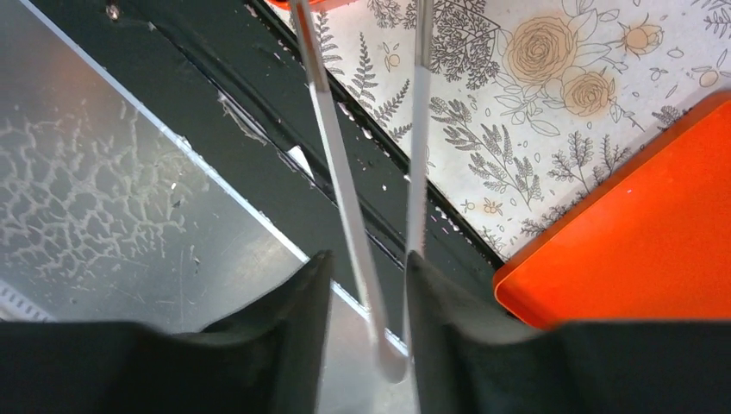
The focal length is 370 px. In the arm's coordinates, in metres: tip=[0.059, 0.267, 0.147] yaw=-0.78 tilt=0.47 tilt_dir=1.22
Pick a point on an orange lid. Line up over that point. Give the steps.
Orange lid: at (630, 259)
Spot straight below the gripper: (408, 152)
Gap right in the picture ≈ 0.169 m
Gap up in the picture ≈ -0.071 m
Picture right, in the arm's axes = (cos(yaw), sin(yaw)) = (cos(-0.78), sin(-0.78)) = (0.711, -0.703)
Picture up, in the arm's axes = (-sin(yaw), cos(yaw)) = (0.703, 0.711)
Move = gap right × picture right + gap up × picture up = 0.169 × (0.711, -0.703) + (-0.071) × (0.703, 0.711) = (0.070, -0.169) m
New position = tip + move = (0.059, 0.267) + (0.070, -0.169) = (0.129, 0.098) m
Distance to move = √(0.070² + (-0.169)²) = 0.183 m
Lined up before the move (within 0.02 m)? 0.183 ≥ 0.02, so no
